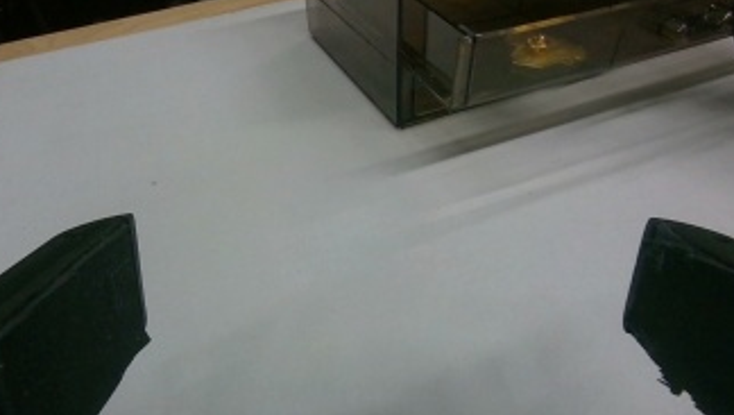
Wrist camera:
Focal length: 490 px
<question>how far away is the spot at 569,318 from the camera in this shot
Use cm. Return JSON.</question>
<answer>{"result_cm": 17.0}</answer>
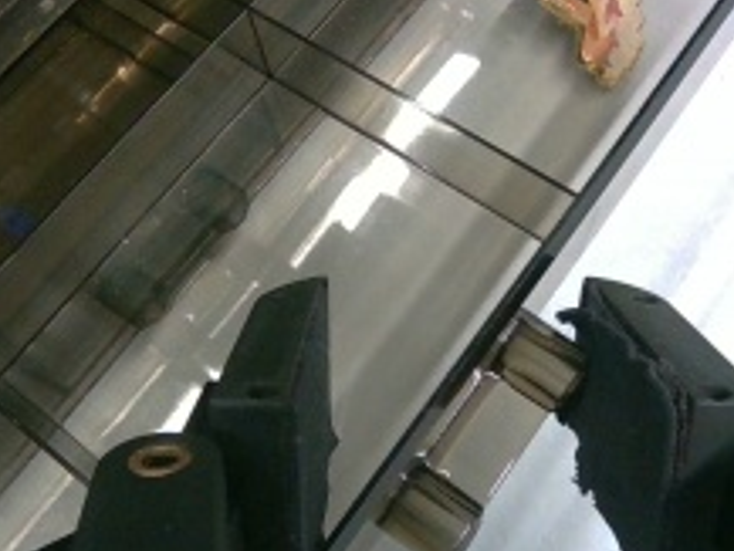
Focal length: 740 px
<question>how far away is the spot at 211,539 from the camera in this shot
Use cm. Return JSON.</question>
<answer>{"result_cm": 6.0}</answer>
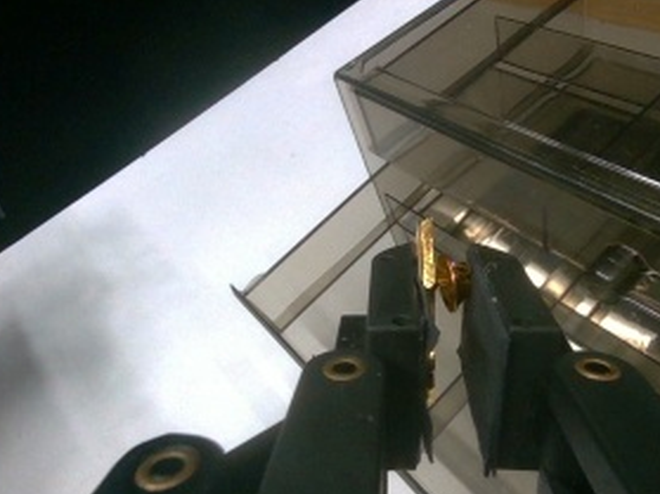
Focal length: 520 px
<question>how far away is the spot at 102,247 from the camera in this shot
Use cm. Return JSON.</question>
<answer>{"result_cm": 33.3}</answer>
